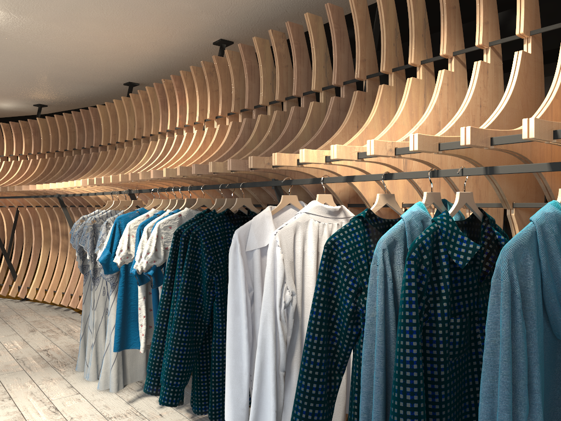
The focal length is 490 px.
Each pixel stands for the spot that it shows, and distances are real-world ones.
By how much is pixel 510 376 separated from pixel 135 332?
259cm

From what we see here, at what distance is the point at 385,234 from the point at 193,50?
3624 mm

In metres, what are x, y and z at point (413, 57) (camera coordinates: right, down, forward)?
(0.68, -0.74, 2.48)

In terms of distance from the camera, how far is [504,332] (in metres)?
1.18

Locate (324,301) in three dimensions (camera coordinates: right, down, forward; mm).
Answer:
(147, 335, 1645)

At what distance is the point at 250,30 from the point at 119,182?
1659 mm

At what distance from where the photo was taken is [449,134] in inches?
79.7

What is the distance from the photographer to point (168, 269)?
8.25 ft

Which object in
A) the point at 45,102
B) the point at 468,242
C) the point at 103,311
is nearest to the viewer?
the point at 468,242

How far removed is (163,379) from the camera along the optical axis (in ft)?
7.64

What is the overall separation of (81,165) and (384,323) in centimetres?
534

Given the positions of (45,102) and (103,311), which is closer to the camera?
(103,311)

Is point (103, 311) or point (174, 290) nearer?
point (174, 290)

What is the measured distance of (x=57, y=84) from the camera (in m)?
5.82

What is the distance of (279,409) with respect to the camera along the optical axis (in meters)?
1.91

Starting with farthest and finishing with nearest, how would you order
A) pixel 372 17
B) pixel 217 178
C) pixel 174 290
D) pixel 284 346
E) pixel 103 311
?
pixel 372 17
pixel 103 311
pixel 217 178
pixel 174 290
pixel 284 346

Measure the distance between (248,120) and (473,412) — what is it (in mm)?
2575

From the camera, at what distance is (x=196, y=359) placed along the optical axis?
8.33ft

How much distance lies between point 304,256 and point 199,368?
0.96 metres

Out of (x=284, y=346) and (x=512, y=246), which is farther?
(x=284, y=346)

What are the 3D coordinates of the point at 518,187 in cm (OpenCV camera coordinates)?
(99, -6, 202)

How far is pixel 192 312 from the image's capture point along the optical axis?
7.88 feet

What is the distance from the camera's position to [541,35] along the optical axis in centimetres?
216
